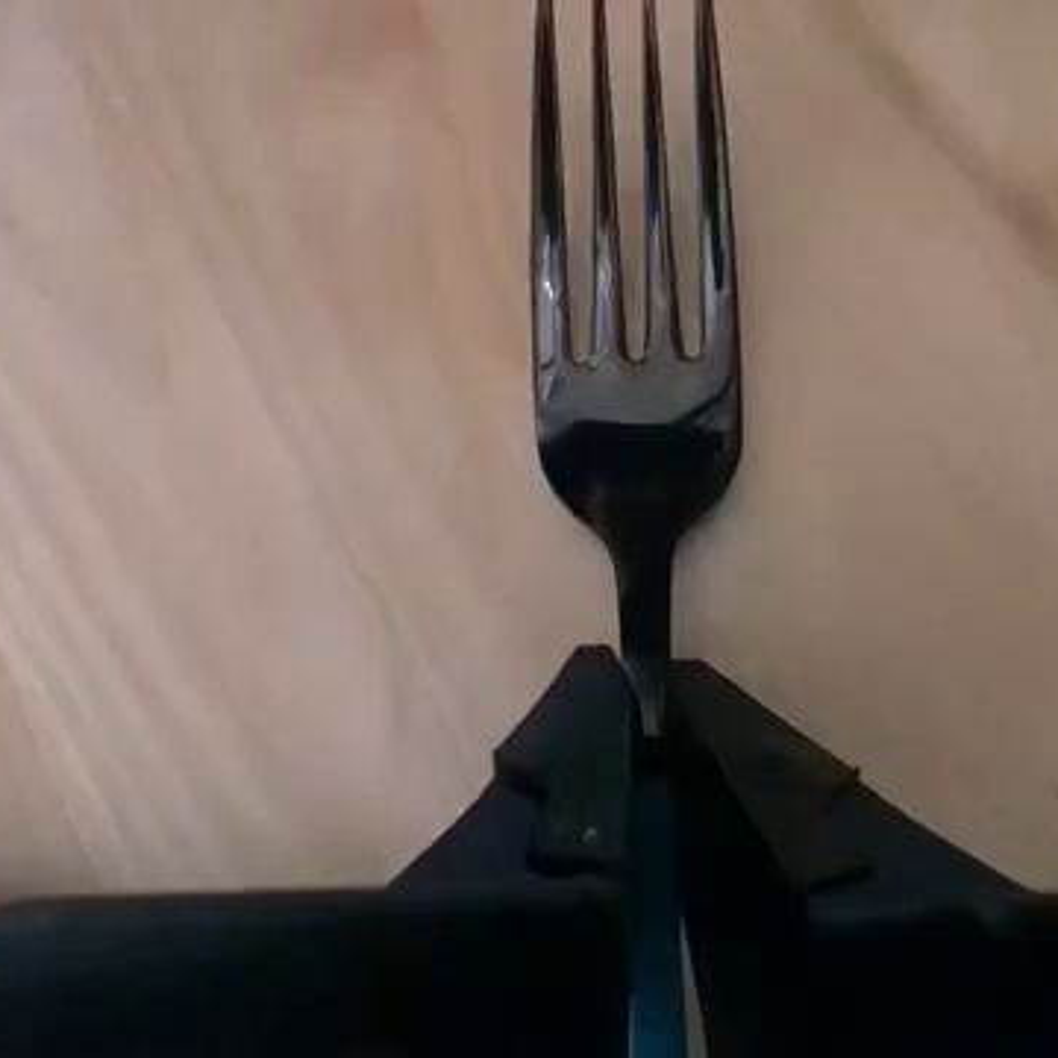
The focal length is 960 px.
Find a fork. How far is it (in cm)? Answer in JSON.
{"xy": [636, 401], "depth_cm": 11.6}
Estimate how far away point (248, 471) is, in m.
0.125
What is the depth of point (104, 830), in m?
0.116
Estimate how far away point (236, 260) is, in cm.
13.3
